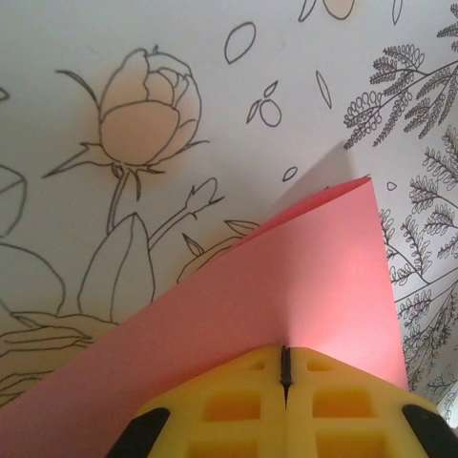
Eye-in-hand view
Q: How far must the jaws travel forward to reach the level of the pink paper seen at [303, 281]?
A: 0.6 centimeters
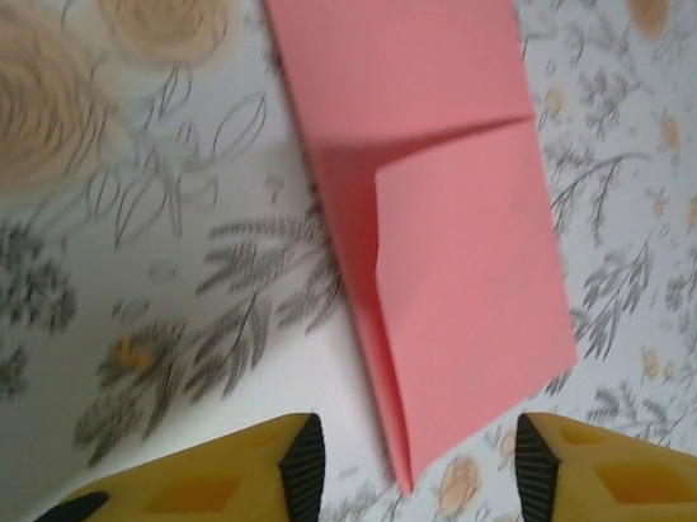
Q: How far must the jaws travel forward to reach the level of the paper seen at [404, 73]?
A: 9.0 centimeters
